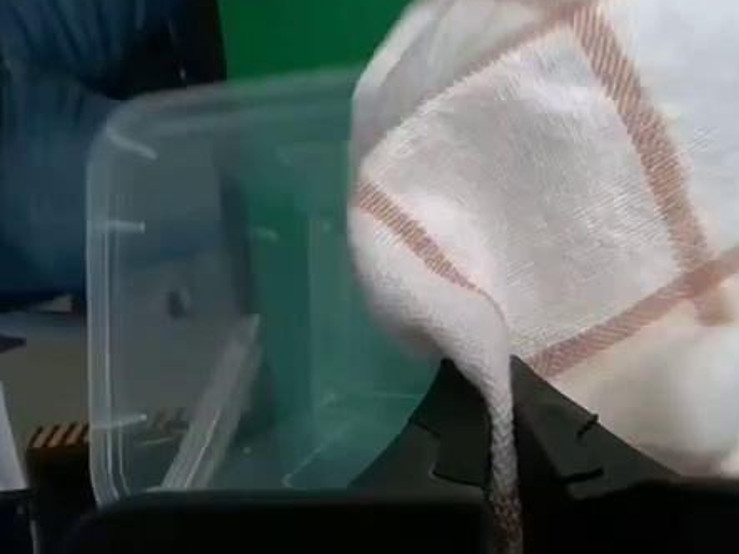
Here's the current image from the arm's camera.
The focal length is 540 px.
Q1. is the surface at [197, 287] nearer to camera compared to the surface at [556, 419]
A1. no

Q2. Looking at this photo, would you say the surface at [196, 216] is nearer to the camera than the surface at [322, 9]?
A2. yes

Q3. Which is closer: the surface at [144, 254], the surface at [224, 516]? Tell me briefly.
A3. It looks like the surface at [224, 516] is nearer.

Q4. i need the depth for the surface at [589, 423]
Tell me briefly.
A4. Close to 0.07 meters.

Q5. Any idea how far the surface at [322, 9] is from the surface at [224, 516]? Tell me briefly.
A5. I get 0.39 meters.

